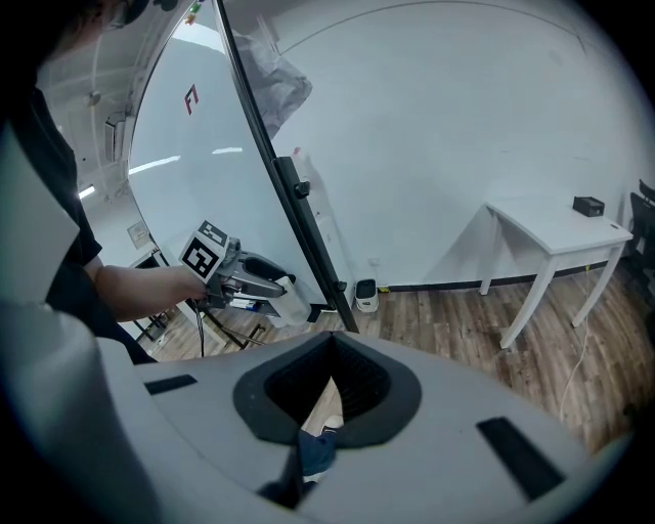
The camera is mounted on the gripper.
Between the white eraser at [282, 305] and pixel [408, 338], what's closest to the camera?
white eraser at [282, 305]
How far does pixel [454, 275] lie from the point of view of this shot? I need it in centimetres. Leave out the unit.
109.8
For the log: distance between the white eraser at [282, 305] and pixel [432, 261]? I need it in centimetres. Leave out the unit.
122.3
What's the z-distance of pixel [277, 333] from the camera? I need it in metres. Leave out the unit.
1.409
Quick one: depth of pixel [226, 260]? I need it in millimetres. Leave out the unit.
249
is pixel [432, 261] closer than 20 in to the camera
no
